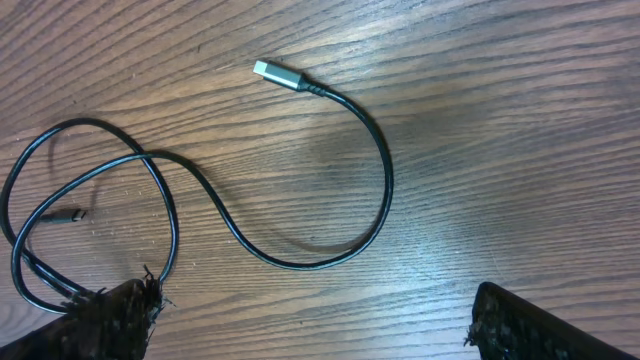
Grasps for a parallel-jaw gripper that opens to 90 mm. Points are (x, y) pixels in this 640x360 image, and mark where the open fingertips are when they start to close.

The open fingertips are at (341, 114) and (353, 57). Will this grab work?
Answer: No

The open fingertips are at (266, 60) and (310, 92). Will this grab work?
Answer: No

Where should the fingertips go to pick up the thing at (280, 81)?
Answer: [[291, 108], [308, 52]]

